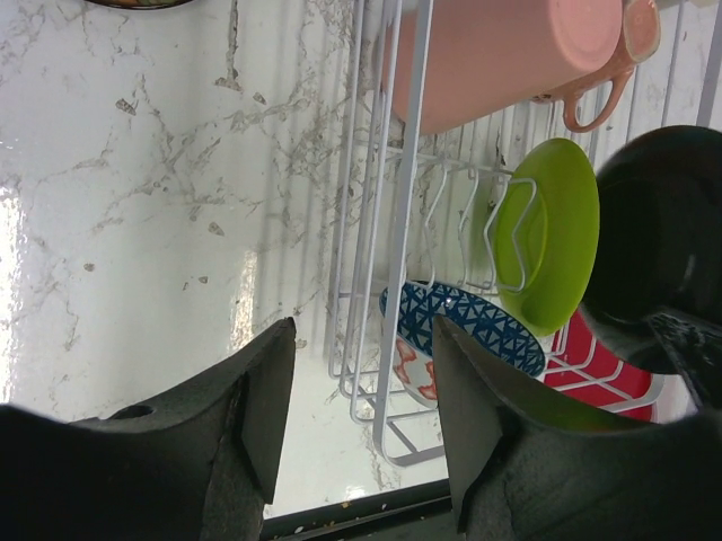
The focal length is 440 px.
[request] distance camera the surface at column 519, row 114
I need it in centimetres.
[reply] 41.1 cm
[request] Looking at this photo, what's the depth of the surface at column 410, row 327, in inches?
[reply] 13.6 in
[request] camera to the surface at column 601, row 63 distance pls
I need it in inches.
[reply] 9.0 in
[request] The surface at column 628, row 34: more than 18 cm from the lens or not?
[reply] Yes
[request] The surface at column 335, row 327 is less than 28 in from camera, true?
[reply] Yes
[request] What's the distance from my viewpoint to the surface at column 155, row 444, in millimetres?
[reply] 53 mm
